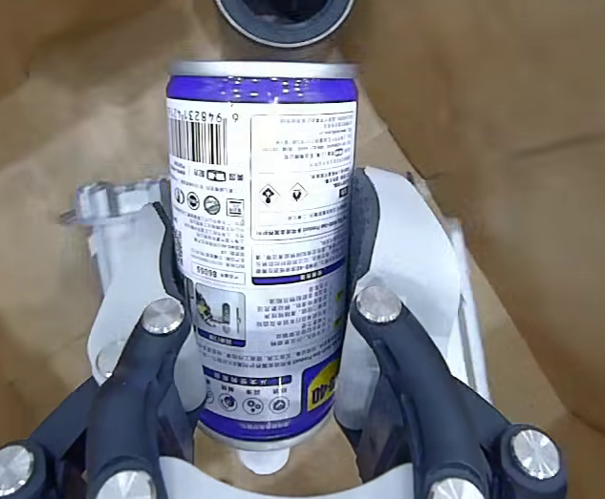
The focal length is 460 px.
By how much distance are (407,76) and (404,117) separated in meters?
0.029

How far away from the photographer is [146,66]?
213mm

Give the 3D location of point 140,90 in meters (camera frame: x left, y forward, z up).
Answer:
(0.080, 0.214, 0.075)

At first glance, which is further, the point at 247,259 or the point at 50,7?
the point at 50,7

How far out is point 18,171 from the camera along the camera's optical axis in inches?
8.36

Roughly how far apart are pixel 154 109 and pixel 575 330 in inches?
8.21

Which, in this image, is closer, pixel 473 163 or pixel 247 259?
pixel 247 259

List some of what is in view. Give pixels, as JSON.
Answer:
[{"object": "blue-and-white spray can", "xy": [260, 183]}]

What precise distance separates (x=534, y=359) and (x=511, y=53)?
0.587 feet

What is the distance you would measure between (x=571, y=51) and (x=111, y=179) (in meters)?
0.193

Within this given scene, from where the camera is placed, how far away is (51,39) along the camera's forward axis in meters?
0.189

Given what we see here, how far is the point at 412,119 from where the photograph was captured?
0.198m

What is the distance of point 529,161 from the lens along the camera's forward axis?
143 mm

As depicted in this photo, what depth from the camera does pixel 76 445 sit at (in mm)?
81

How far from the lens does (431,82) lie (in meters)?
0.164

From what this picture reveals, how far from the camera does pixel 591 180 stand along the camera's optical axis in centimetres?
12.2

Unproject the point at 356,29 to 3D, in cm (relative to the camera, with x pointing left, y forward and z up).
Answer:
(-2.1, 18.7, 9.3)

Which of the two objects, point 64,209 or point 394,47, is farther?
point 64,209
